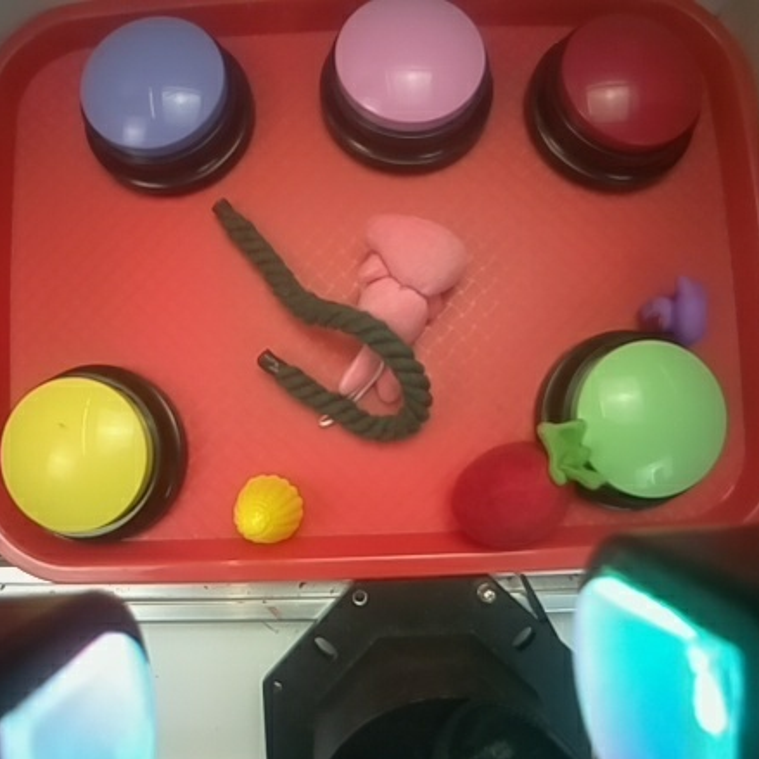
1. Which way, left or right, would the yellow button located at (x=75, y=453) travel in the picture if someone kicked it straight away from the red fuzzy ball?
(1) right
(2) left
(2) left
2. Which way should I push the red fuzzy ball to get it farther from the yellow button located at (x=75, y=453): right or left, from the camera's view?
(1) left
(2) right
(2) right
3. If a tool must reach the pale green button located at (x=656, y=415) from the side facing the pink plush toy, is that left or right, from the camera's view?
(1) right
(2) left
(2) left
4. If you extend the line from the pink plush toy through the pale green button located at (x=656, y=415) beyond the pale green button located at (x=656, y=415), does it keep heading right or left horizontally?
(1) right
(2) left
(1) right
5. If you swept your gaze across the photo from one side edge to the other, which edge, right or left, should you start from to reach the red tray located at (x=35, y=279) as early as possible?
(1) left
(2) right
(1) left
